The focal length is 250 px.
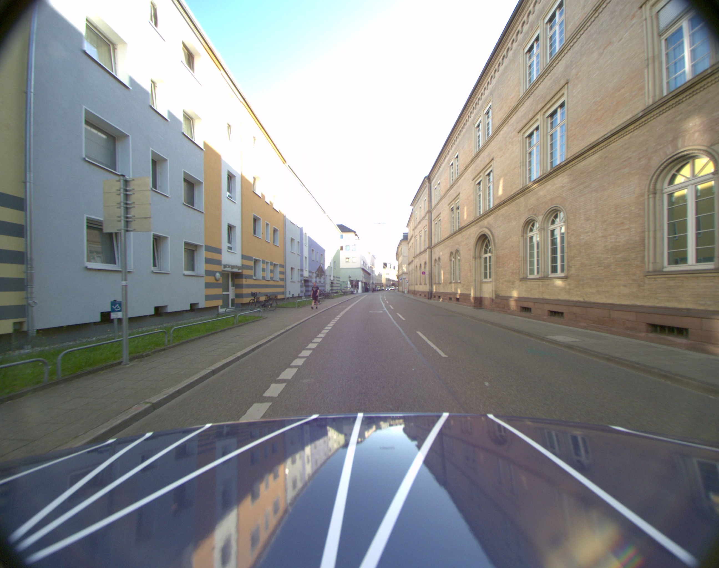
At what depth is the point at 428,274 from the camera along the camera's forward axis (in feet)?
95.3

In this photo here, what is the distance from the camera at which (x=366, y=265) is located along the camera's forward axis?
78.8 m

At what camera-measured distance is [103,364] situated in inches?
193

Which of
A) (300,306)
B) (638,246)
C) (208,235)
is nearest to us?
(638,246)

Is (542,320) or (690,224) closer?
(690,224)

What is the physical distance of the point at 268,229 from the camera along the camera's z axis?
723 inches

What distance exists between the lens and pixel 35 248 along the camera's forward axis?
5514 millimetres

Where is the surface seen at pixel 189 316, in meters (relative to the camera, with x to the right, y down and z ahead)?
(-7.08, 1.22, 10.41)

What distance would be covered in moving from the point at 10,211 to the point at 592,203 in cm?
1483

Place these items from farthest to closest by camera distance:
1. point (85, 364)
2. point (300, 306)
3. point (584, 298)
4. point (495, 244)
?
point (300, 306) → point (495, 244) → point (584, 298) → point (85, 364)

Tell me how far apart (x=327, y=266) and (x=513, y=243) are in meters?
28.3

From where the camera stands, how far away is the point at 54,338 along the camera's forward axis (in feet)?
19.5

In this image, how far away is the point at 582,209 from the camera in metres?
8.43

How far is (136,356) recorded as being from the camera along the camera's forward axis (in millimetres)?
5518

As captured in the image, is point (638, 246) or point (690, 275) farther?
point (638, 246)

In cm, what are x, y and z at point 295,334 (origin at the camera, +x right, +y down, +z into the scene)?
(-231, 170, 897)

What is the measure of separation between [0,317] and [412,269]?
42.9 metres

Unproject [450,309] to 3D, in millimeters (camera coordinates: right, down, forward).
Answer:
(6173, 1577, 17340)

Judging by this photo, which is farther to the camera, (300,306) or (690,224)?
(300,306)

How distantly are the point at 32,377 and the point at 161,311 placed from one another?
16.2 feet

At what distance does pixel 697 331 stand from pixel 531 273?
640cm

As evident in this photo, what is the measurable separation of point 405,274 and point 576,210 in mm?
54321

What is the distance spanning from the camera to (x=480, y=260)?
55.5ft
